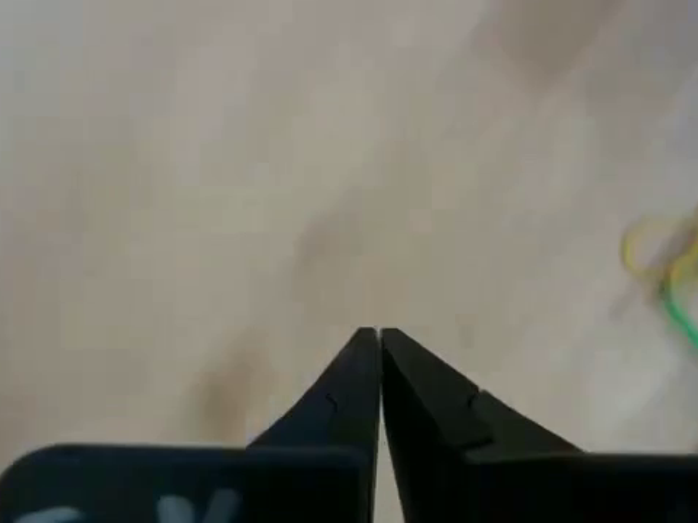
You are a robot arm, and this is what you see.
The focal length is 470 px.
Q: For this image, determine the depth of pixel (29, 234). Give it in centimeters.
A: About 21.0 cm
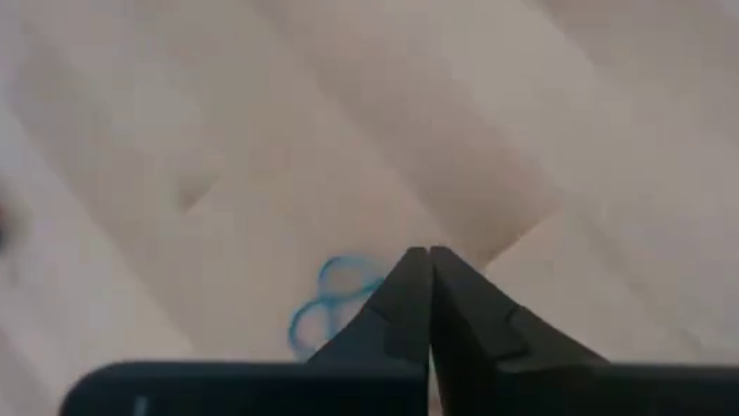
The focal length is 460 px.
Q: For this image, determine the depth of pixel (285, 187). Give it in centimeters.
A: About 22.3 cm
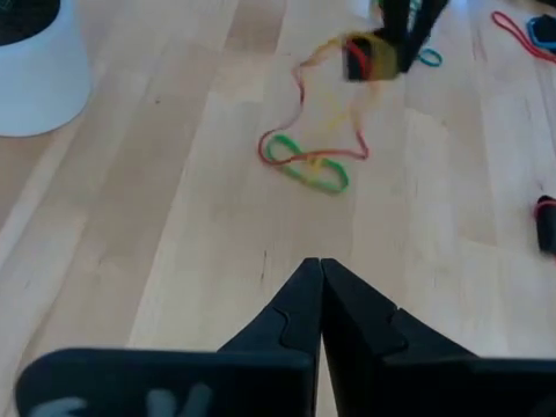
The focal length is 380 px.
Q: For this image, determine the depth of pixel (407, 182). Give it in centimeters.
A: About 33.8 cm
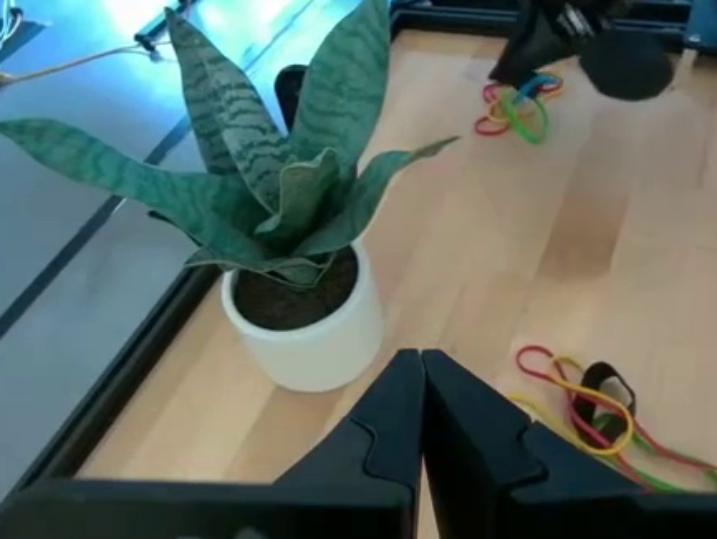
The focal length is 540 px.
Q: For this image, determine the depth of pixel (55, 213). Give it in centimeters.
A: About 209.4 cm
